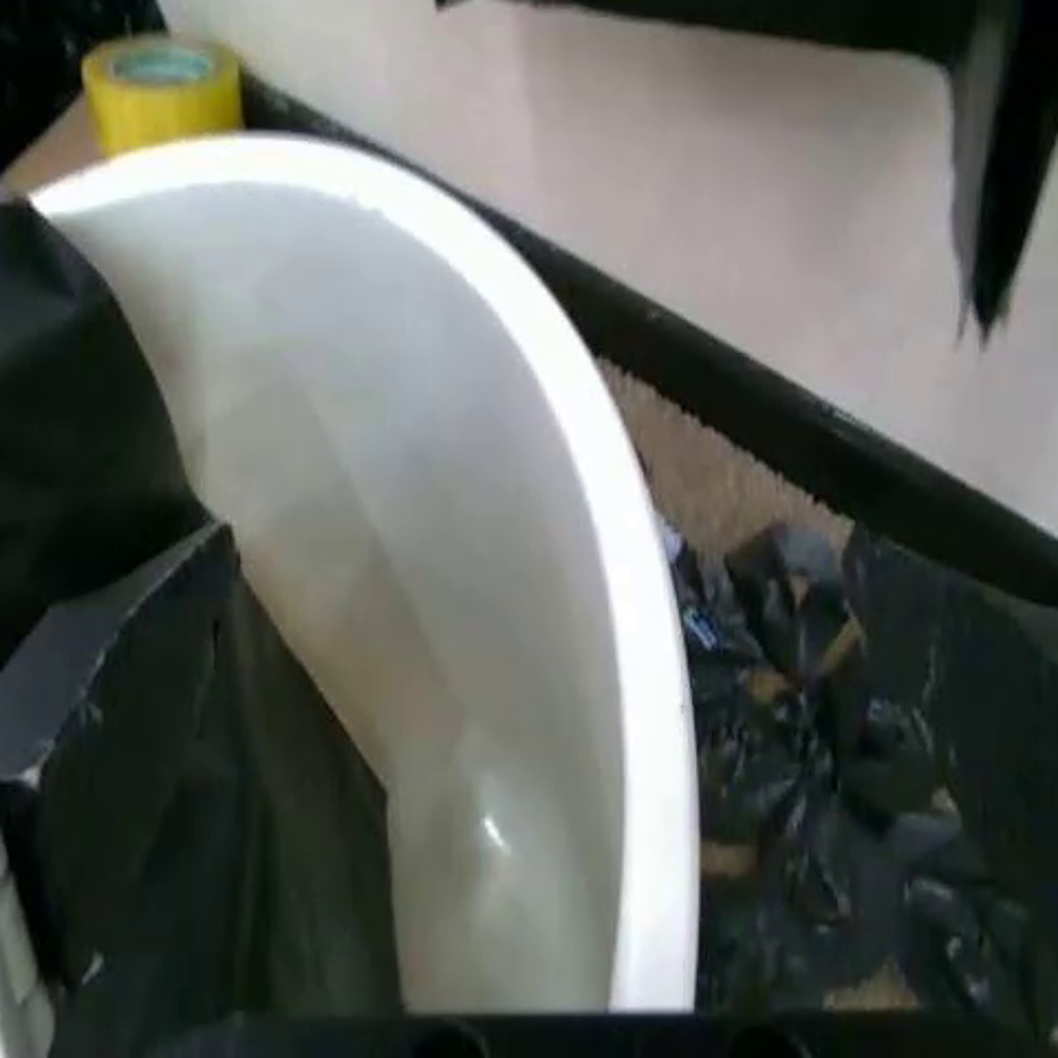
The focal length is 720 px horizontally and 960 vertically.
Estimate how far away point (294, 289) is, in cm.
20.2
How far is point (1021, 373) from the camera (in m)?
0.288
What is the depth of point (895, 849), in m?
0.328
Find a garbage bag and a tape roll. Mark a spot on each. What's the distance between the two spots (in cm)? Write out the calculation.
Garbage bag: at (1012, 56), depth ≈ 14.4 cm
Tape roll: at (155, 87), depth ≈ 55.4 cm
Difference across the image ≈ 39.8 cm
Depth difference = 55.4 - 14.4 = 41.0 cm
Distance = √(difference across the image² + depth difference²) = √(39.8² + 41.0²) = 57.1 cm
